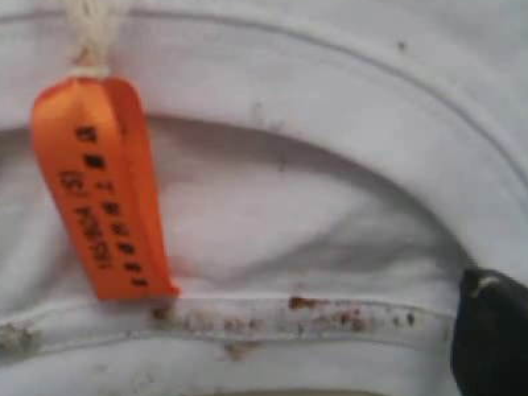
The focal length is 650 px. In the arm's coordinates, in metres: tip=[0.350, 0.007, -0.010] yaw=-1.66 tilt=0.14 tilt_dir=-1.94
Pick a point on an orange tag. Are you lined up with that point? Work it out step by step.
Orange tag: at (104, 186)
Spot straight below the gripper: (200, 275)
Offset right in the picture ~ -0.018 m
Offset up in the picture ~ 0.031 m
Picture right, in the arm's axes = (cos(yaw), sin(yaw)) = (cos(-1.66), sin(-1.66)) = (-0.089, -0.996)
Picture up, in the arm's axes = (-sin(yaw), cos(yaw)) = (0.996, -0.089)
Move = offset right * picture right + offset up * picture up = -0.018 * (-0.089, -0.996) + 0.031 * (0.996, -0.089) = (0.032, 0.015) m
Target = tip + move = (0.350, 0.007) + (0.032, 0.015) = (0.382, 0.022) m
Length of the move = sqrt(0.032**2 + 0.015**2) = 0.035 m
Lined up (within 0.02 m)? 0.035 >= 0.02, so no
